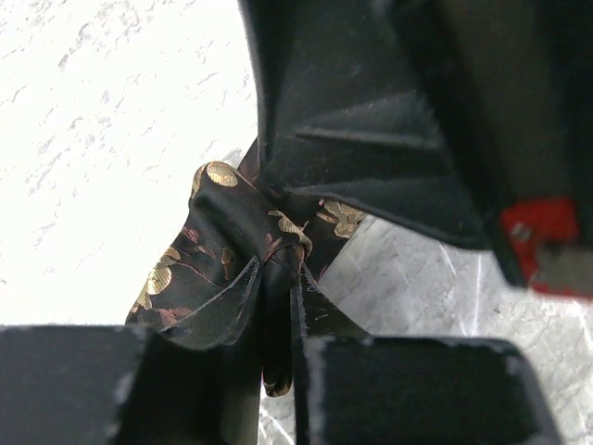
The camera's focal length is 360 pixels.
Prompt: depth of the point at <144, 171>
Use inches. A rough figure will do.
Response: 7 inches.

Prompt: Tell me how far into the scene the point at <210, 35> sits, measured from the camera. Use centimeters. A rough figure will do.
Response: 19 centimeters.

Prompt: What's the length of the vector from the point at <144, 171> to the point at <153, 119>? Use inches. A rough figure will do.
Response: 1 inch.

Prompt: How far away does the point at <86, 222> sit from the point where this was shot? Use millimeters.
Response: 185 millimeters.

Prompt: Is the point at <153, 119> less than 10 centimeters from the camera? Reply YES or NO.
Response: NO.

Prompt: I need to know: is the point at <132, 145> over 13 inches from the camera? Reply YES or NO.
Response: NO.

